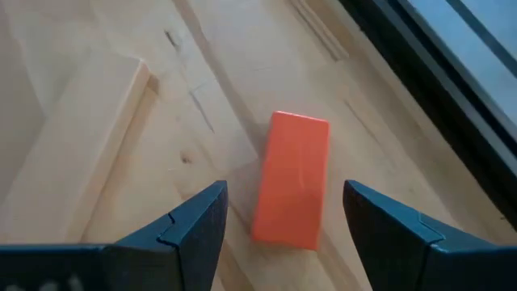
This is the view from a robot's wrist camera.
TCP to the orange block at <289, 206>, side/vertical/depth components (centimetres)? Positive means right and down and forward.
0.1, 0.9, 0.3
